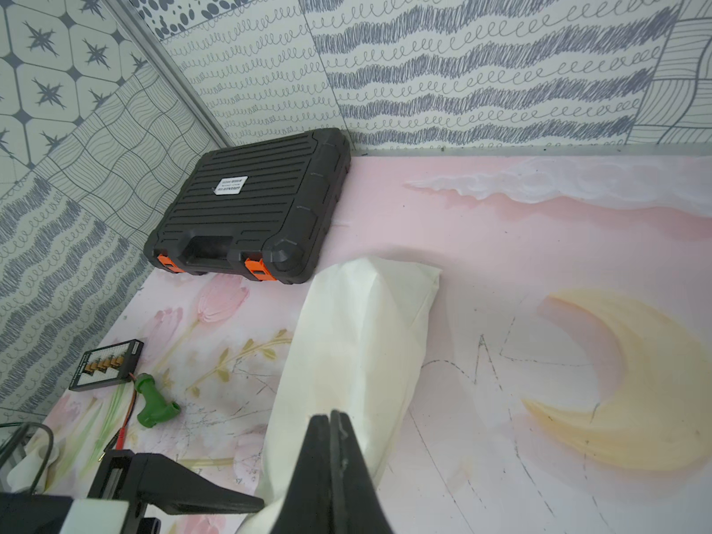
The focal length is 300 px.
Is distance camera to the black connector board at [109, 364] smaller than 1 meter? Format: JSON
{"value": true}

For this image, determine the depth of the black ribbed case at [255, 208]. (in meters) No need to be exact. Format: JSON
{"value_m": 0.49}

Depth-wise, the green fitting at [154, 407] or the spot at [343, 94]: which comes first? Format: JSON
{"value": "green fitting at [154, 407]"}

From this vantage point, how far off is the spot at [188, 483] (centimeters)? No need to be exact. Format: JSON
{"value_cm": 19}

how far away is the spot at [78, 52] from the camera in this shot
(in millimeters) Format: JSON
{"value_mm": 503}

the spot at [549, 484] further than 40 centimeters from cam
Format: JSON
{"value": false}

